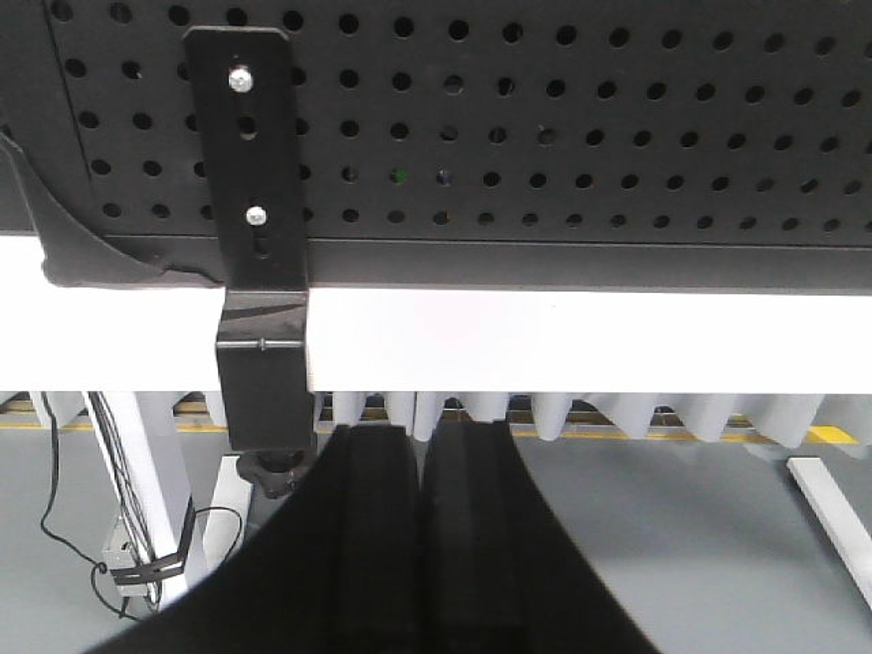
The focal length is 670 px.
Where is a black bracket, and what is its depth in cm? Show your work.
Pixel: (247, 119)
Edge pixels: (235, 29), (279, 449)
Span in pixels = sqrt((279 - 235)**2 + (449 - 29)**2) = 422 px
Real span ~ 14.9 cm
Depth = focal length * real span / span in pixels = 670 * 14.9 / 422 = 23.7 cm
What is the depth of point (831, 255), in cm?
26.3
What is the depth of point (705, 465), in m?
1.305
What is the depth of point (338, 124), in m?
0.224
